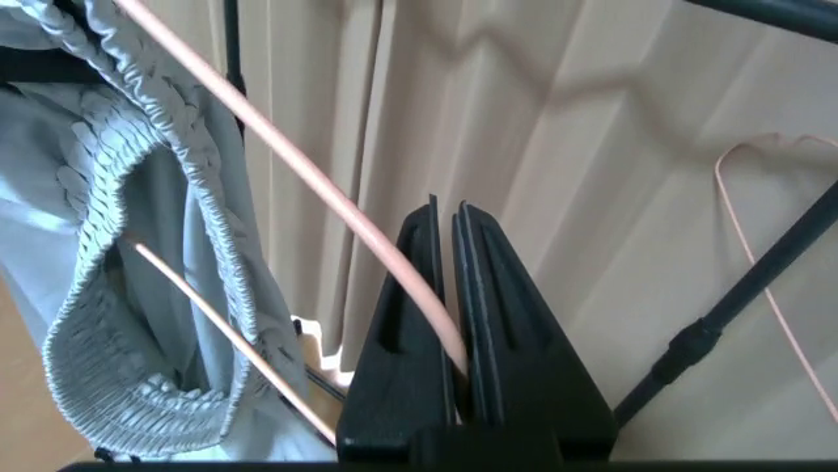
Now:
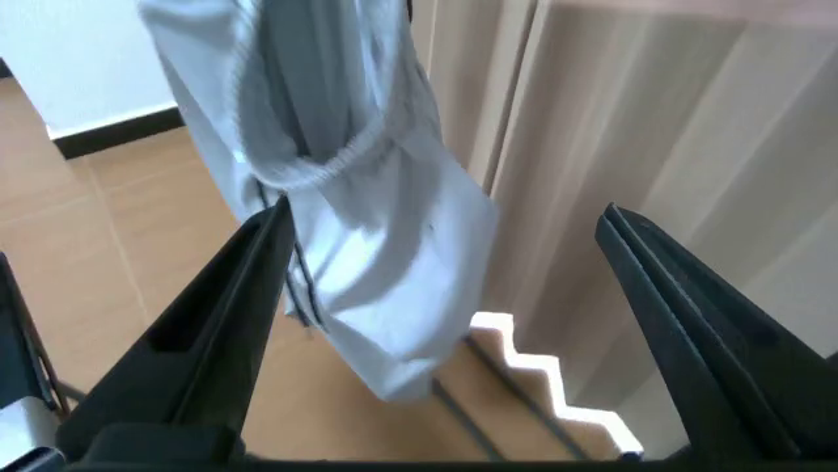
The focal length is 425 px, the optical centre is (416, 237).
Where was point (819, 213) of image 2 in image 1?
[616, 254]
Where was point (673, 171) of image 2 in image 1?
[509, 228]
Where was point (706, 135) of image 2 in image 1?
[529, 198]
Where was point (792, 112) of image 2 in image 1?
[586, 179]
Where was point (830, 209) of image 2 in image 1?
[623, 251]
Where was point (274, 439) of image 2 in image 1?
out of view
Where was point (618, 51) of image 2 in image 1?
[449, 130]
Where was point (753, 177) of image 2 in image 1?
[568, 230]
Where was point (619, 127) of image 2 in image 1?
[460, 193]
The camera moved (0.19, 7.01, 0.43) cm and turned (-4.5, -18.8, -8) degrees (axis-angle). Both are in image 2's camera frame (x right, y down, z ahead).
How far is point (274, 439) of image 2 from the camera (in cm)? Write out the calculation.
In image 1: out of view, so can't triangulate
Depth by eye ≈ 99.5 cm
